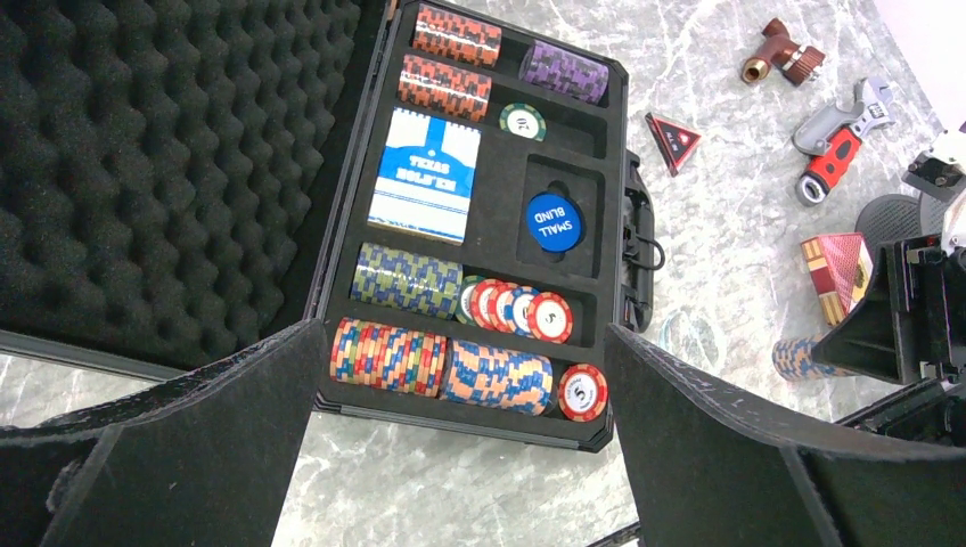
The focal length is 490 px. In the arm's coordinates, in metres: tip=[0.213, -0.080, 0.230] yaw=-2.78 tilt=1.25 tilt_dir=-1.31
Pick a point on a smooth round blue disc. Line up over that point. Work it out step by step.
Smooth round blue disc: pixel (555, 225)
Going straight down, the gripper lands at: (393, 392)
Error right in the picture ≈ 0.120 m
Error up in the picture ≈ 0.135 m
Picture right, in the arm's axes = (cos(yaw), sin(yaw)) = (cos(-2.78), sin(-2.78)) = (-0.935, -0.354)
Picture up, in the arm's axes = (-sin(yaw), cos(yaw)) = (0.354, -0.935)
Move = error right × picture right + error up × picture up = 0.120 × (-0.935, -0.354) + 0.135 × (0.354, -0.935) = (-0.064, -0.169) m
Goal = tip + move = (0.213, -0.080) + (-0.064, -0.169) = (0.149, -0.249) m
Length of the move = √((-0.064)² + (-0.169)²) = 0.181 m
Lined up before moving (within 0.02 m)? 0.181 ≥ 0.02, so no
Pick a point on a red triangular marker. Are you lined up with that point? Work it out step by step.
Red triangular marker: pixel (676, 137)
Going straight down, the gripper lands at: (393, 392)
Error right in the picture ≈ 0.270 m
Error up in the picture ≈ 0.267 m
Picture right, in the arm's axes = (cos(yaw), sin(yaw)) = (cos(-2.78), sin(-2.78)) = (-0.935, -0.354)
Picture up, in the arm's axes = (-sin(yaw), cos(yaw)) = (0.354, -0.935)
Move = error right × picture right + error up × picture up = 0.270 × (-0.935, -0.354) + 0.267 × (0.354, -0.935) = (-0.158, -0.345) m
Goal = tip + move = (0.213, -0.080) + (-0.158, -0.345) = (0.055, -0.425) m
Length of the move = √((-0.158)² + (-0.345)²) = 0.379 m
Lined up (within 0.02 m)? 0.379 ≥ 0.02, so no
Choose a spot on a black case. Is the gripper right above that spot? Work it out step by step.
Black case: pixel (581, 158)
Going straight down, the gripper lands at: (393, 392)
Error right in the picture ≈ 0.136 m
Error up in the picture ≈ 0.188 m
Picture right, in the arm's axes = (cos(yaw), sin(yaw)) = (cos(-2.78), sin(-2.78)) = (-0.935, -0.354)
Picture up, in the arm's axes = (-sin(yaw), cos(yaw)) = (0.354, -0.935)
Move = error right × picture right + error up × picture up = 0.136 × (-0.935, -0.354) + 0.188 × (0.354, -0.935) = (-0.061, -0.224) m
Goal = tip + move = (0.213, -0.080) + (-0.061, -0.224) = (0.152, -0.304) m
Length of the move = √((-0.061)² + (-0.224)²) = 0.232 m
Lined up (within 0.02 m)? 0.232 ≥ 0.02, so no
